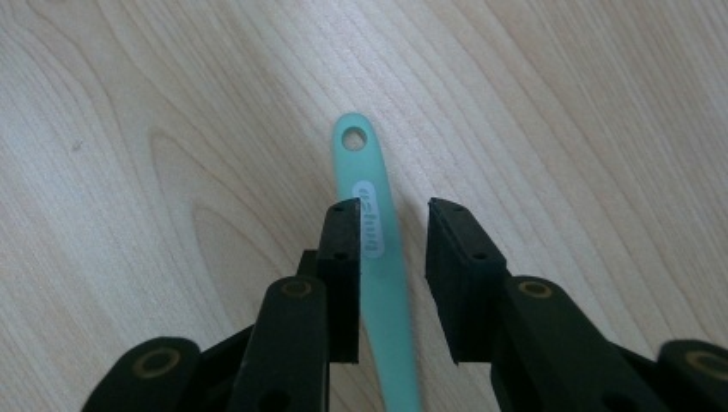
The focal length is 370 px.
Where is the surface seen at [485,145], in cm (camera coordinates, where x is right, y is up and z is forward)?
(4.1, 2.1, 12.7)

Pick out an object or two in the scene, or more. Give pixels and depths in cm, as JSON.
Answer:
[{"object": "teal utensil handle", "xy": [364, 184], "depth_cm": 12.3}]

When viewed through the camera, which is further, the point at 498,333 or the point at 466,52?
the point at 466,52

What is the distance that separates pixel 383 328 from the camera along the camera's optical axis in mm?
125

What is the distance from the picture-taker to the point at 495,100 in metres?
0.126

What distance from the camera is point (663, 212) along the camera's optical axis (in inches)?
5.04

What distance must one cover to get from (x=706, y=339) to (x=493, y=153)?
99 millimetres

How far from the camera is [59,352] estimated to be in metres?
0.127

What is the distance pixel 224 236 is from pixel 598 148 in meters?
0.131

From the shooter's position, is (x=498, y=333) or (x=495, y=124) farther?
(x=495, y=124)

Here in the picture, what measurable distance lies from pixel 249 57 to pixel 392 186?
6.4 centimetres

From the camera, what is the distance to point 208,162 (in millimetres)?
126

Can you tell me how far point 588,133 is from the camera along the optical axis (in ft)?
0.416

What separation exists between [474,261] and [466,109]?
0.071 m

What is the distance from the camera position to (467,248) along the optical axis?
7.6 cm

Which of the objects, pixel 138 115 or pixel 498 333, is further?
pixel 138 115

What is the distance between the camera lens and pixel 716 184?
128 millimetres

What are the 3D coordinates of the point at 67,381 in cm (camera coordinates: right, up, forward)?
(-10.2, -6.1, 12.7)
